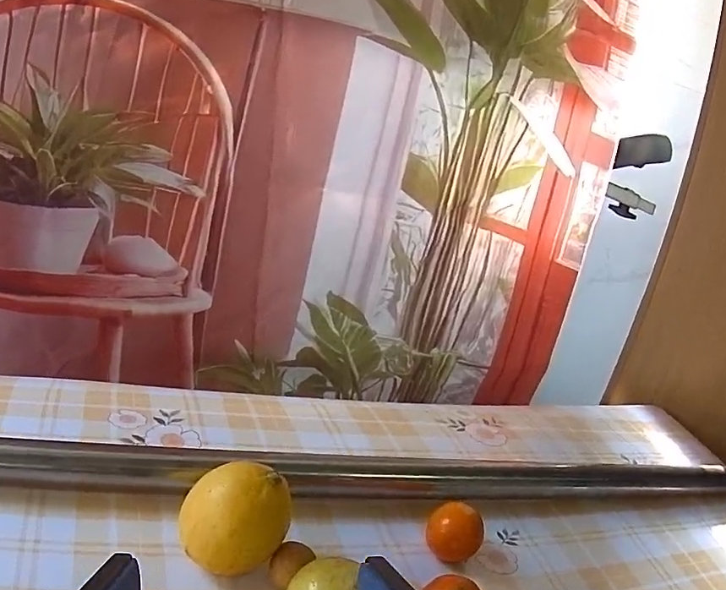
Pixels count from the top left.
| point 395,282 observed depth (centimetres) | 82.3 |
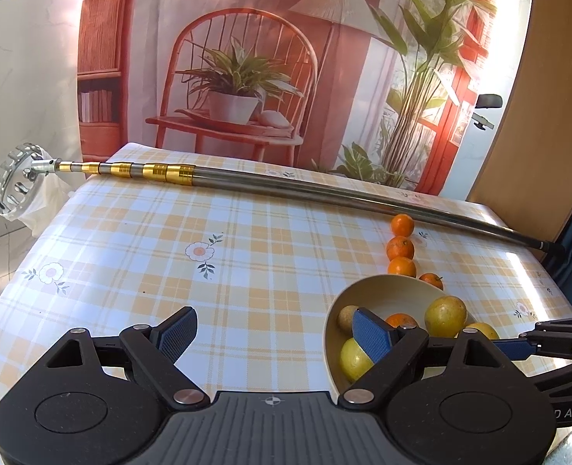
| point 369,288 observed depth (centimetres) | 28.2 |
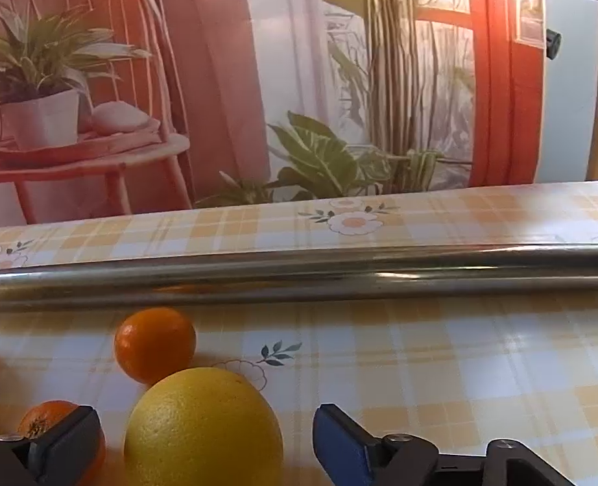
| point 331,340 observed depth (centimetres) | 24.0 |
